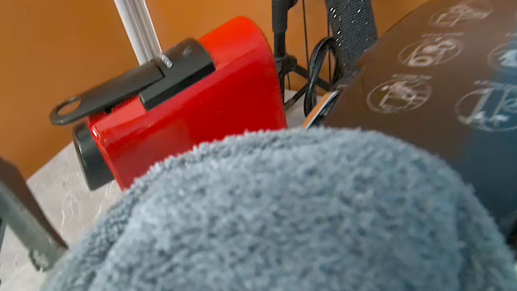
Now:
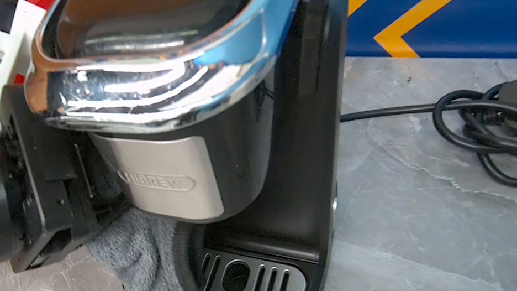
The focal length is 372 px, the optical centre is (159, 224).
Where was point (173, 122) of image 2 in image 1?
moved
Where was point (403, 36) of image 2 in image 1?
out of view
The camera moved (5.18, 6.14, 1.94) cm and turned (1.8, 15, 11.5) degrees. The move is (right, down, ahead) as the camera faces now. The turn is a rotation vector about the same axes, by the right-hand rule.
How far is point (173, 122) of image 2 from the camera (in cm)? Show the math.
Match in image 1: it moved, so can't triangulate
Depth ~ 11.3 cm
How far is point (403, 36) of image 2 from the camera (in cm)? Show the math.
Match in image 1: out of view, so can't triangulate
Depth ~ 43.0 cm
